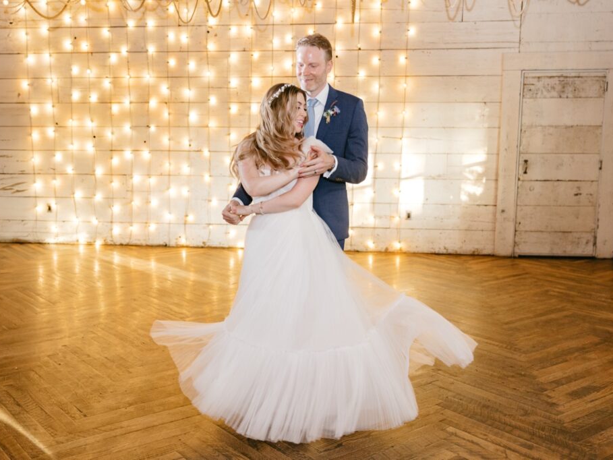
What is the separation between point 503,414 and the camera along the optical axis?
2207 millimetres

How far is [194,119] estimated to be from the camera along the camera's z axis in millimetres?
5754

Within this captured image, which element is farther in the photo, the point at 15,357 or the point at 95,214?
the point at 95,214

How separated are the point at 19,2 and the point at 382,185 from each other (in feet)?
14.6

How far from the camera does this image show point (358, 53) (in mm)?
5532

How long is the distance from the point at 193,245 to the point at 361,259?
1.92 m

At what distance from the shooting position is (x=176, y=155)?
5.82 meters

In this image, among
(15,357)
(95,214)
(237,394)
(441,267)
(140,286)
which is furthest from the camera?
(95,214)

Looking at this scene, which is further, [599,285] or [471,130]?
[471,130]

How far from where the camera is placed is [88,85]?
5799 millimetres

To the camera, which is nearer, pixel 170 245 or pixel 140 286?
pixel 140 286

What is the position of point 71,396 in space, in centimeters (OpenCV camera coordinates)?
(-103, 73, 230)

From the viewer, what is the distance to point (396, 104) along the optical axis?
556cm

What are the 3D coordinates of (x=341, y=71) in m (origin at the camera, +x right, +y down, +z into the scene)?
(0.37, -1.66, 5.57)

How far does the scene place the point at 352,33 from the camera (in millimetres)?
5523

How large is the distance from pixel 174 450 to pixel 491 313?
2431mm

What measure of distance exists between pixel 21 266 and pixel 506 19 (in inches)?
207

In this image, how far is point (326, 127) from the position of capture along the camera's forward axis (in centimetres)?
225

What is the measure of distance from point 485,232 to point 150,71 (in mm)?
3989

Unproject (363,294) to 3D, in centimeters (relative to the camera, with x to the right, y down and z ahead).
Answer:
(23, 26, 217)

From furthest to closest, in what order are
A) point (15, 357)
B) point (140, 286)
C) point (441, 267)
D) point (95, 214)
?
point (95, 214) > point (441, 267) > point (140, 286) > point (15, 357)

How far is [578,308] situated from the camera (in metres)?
3.73

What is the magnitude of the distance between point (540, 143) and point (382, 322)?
4162 mm
